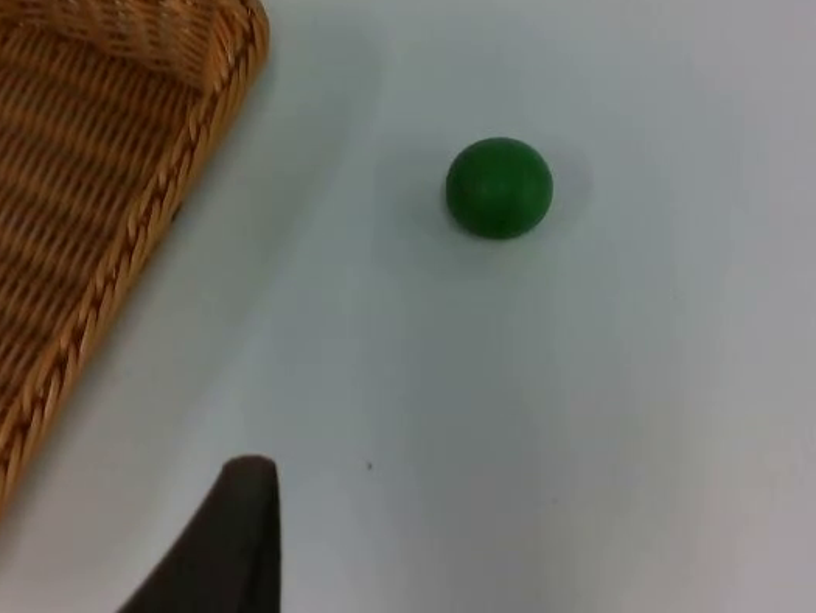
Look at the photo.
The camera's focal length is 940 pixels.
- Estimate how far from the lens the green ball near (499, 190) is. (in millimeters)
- Approx. 382 mm
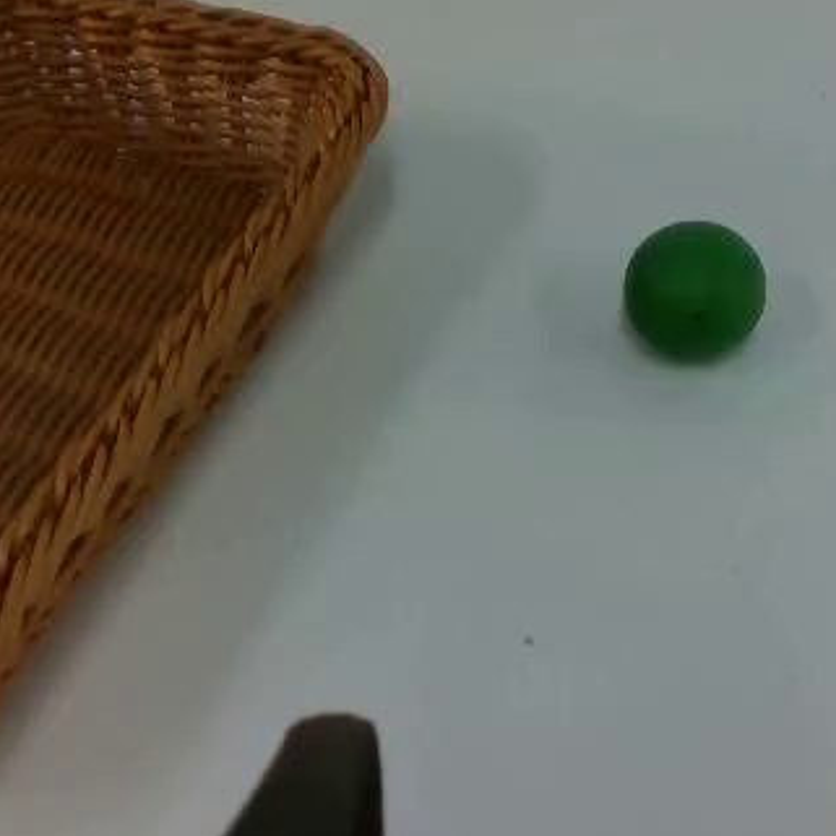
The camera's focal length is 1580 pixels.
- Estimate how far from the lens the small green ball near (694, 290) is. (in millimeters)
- Approx. 477 mm
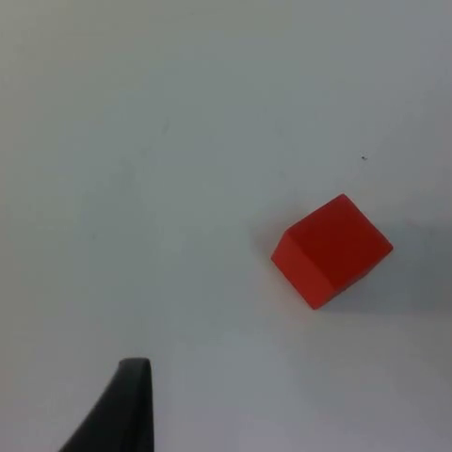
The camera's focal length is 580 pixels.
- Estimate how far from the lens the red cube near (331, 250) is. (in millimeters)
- Approx. 360 mm
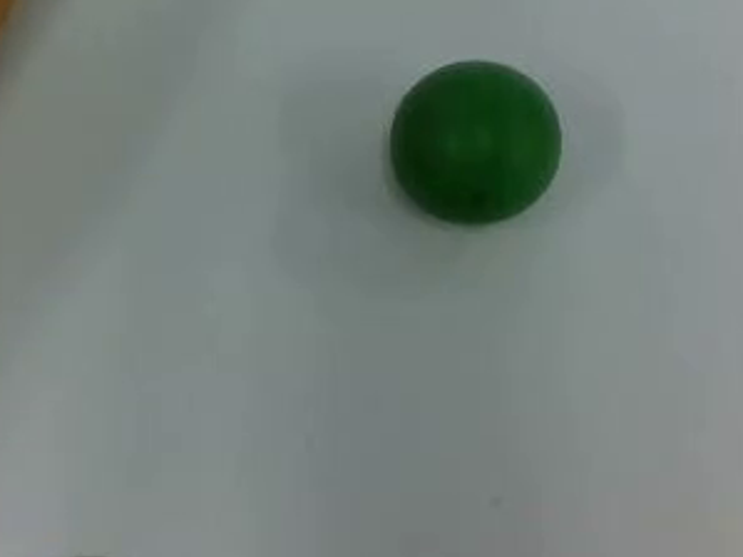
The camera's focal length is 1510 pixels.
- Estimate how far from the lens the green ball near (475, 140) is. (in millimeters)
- Approx. 383 mm
